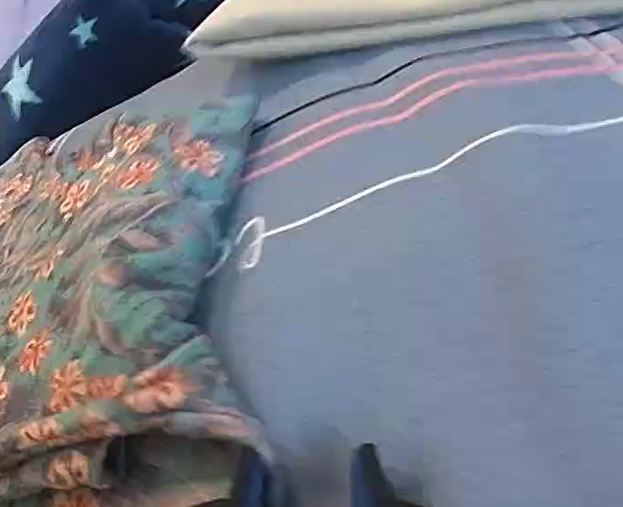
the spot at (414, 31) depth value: 24.4 cm
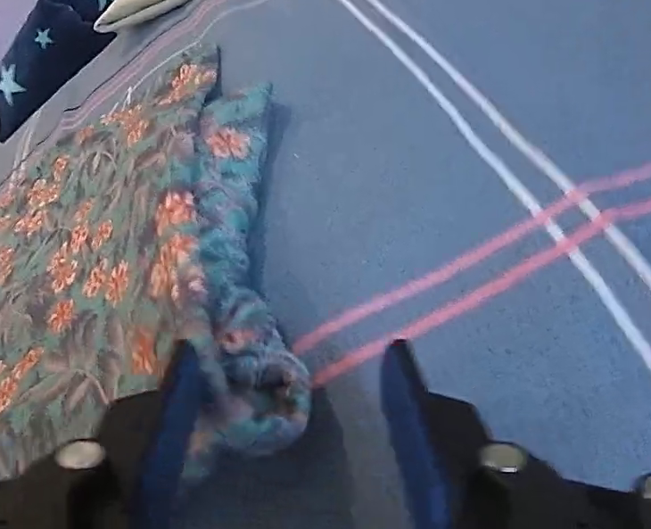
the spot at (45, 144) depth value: 42.7 cm
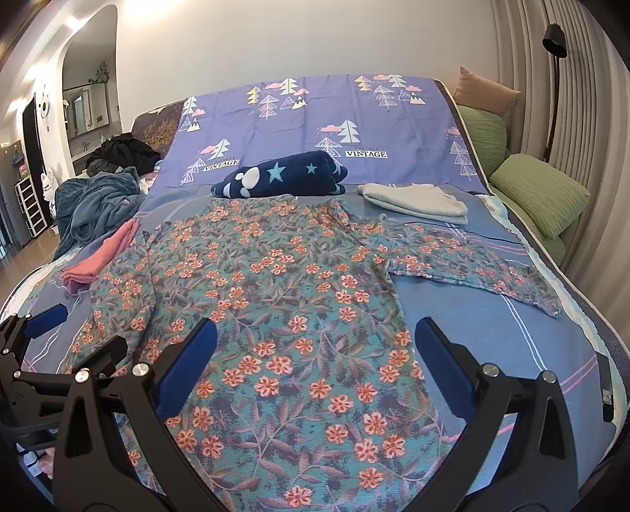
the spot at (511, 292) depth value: 27.6 cm
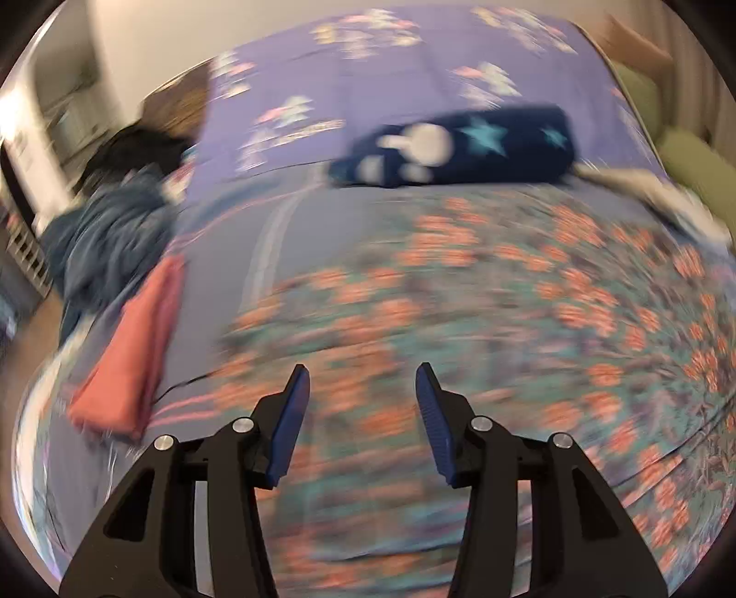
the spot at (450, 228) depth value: 21.4 cm
